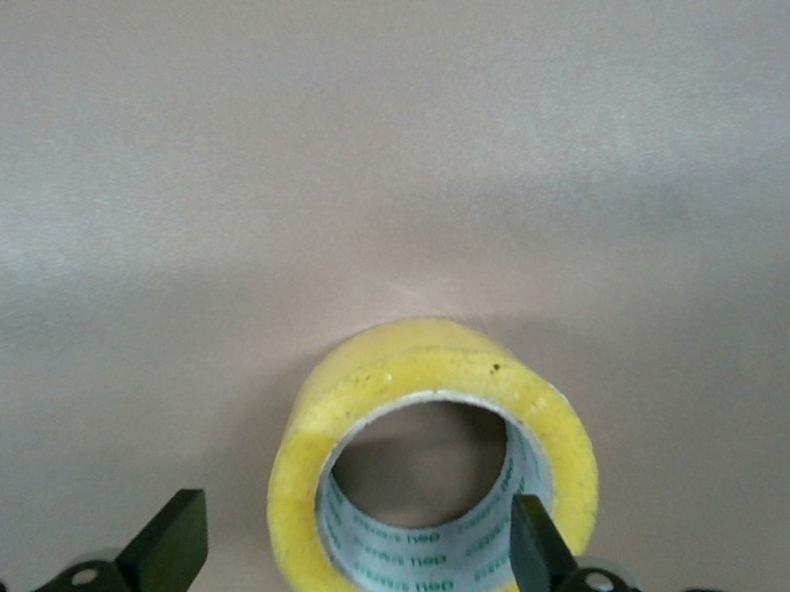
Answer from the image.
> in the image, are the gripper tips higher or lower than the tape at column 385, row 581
In the image, the gripper tips appear higher than the tape at column 385, row 581.
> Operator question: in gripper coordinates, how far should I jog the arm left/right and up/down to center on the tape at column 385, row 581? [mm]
The gripper should go 8 mm right and 26 mm down.
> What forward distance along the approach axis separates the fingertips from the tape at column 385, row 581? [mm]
9 mm from the fingertips.
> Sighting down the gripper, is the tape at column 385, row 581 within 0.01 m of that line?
No
